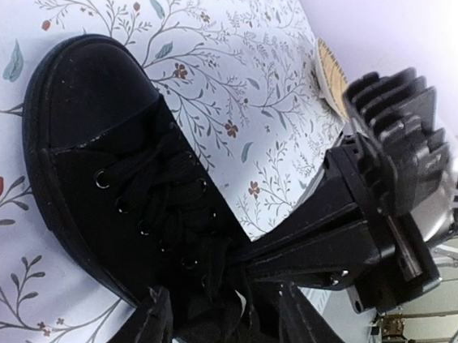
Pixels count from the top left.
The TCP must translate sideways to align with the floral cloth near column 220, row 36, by 0.005 metres left.
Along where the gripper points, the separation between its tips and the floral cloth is 0.247 metres.
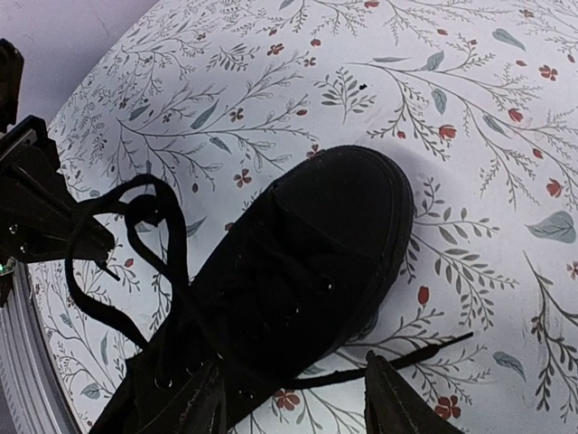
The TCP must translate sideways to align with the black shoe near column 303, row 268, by 0.004 metres right.
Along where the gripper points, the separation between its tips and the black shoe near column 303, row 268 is 0.042 metres.
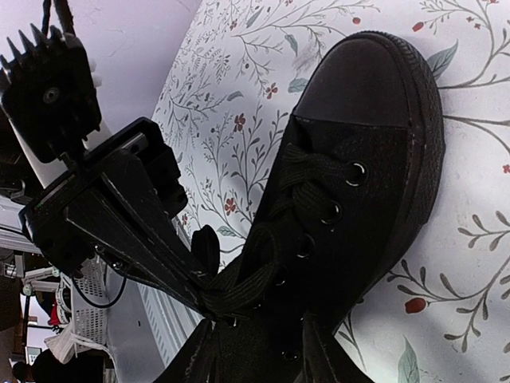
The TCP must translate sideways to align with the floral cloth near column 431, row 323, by 0.076 metres right.
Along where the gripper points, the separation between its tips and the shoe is 0.021 metres.
